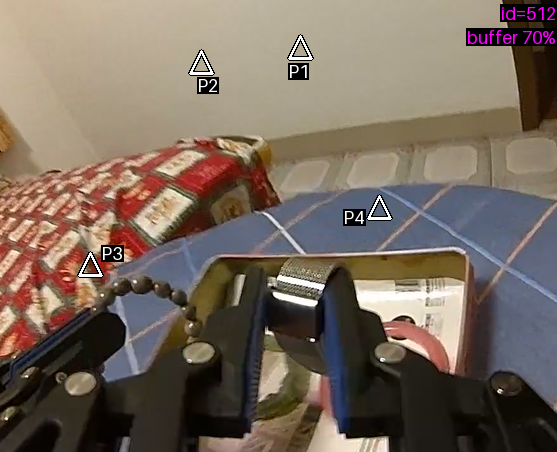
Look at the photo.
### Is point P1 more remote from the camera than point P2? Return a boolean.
False

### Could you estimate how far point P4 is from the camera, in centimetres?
Around 32.5 centimeters

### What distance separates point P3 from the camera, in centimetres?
Around 47.1 centimeters

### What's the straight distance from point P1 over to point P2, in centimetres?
Around 45.0 centimeters

